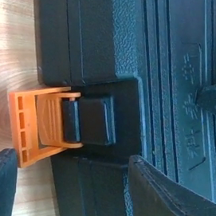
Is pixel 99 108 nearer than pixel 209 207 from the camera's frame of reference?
No

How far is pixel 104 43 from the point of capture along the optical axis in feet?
0.483

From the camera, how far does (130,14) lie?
0.147 meters

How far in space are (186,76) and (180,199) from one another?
113 mm

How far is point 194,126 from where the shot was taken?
19.8cm

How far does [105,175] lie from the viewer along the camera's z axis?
0.158 metres

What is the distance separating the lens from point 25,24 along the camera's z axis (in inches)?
7.10

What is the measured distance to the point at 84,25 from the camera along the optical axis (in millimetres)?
154

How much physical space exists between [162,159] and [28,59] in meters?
0.096

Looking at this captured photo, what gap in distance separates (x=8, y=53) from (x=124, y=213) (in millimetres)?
106

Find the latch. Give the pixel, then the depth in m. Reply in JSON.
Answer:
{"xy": [25, 127], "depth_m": 0.146}

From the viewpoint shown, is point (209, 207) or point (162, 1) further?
point (162, 1)

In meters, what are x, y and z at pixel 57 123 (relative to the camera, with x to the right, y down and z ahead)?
(-0.026, 0.008, 0.159)

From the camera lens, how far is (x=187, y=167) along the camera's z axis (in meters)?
0.192

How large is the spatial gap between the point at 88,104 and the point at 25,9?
0.237 feet

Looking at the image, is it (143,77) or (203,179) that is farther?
(203,179)

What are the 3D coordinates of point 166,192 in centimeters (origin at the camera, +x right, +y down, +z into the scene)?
(1.8, 2.6, 9.7)

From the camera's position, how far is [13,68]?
17.3cm
